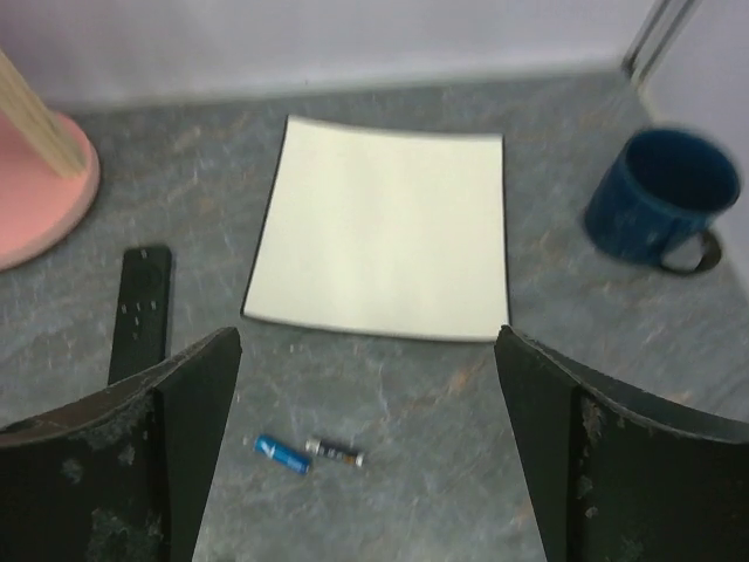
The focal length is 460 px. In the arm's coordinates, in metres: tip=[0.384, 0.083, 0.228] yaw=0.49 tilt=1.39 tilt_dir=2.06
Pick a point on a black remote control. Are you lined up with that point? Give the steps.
Black remote control: at (138, 340)
Going straight down, the gripper lands at: (368, 447)
Offset right in the image ≈ -0.181 m
Offset up in the image ≈ 0.079 m
Image right, in the arm's axes = (cos(yaw), sin(yaw)) = (cos(0.49), sin(0.49)) = (0.882, 0.471)
Image up, in the arm's axes = (-sin(yaw), cos(yaw)) = (-0.471, 0.882)
Move = offset right * image right + offset up * image up = -0.181 * (0.882, 0.471) + 0.079 * (-0.471, 0.882) = (-0.197, -0.016) m
New position = tip + move = (0.384, 0.083) + (-0.197, -0.016) = (0.187, 0.067) m
Distance to move = sqrt((-0.197)^2 + (-0.016)^2) = 0.198 m
Lined up (within 0.02 m)? 0.198 >= 0.02, so no
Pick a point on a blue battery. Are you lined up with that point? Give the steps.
Blue battery: at (266, 445)
Going straight down, the gripper lands at: (368, 447)
Offset right in the image ≈ -0.073 m
Offset up in the image ≈ 0.001 m
Image right, in the arm's axes = (cos(yaw), sin(yaw)) = (cos(0.49), sin(0.49)) = (0.882, 0.471)
Image up, in the arm's axes = (-sin(yaw), cos(yaw)) = (-0.471, 0.882)
Move = offset right * image right + offset up * image up = -0.073 * (0.882, 0.471) + 0.001 * (-0.471, 0.882) = (-0.065, -0.034) m
New position = tip + move = (0.384, 0.083) + (-0.065, -0.034) = (0.319, 0.049) m
Distance to move = sqrt((-0.065)^2 + (-0.034)^2) = 0.073 m
Lined up (within 0.02 m)? 0.073 >= 0.02, so no
